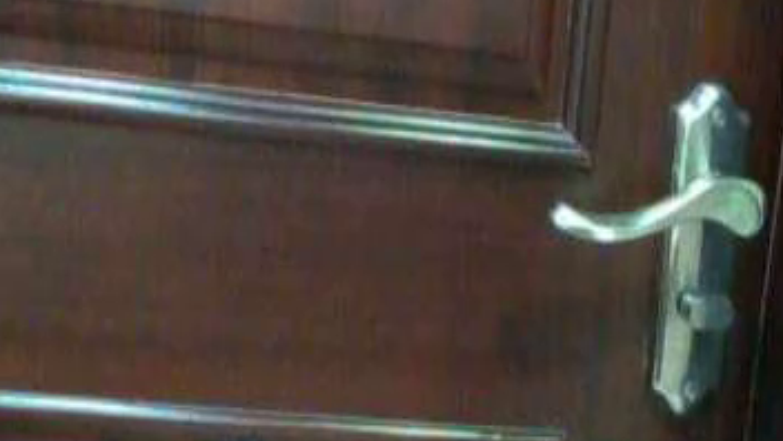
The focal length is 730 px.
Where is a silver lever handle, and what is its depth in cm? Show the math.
Location: (728, 201)
Edge pixels: (552, 216), (763, 205)
Span in the image = √((763 − 552)² + (216 − 205)²) = 211 px
Physical span ≈ 11.7 cm
Distance from the camera = focal length × physical span ÷ span in the image = 730 × 11.7 ÷ 211 = 40.5 cm
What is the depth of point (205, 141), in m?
0.399
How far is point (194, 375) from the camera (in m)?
0.417
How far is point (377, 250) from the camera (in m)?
0.416
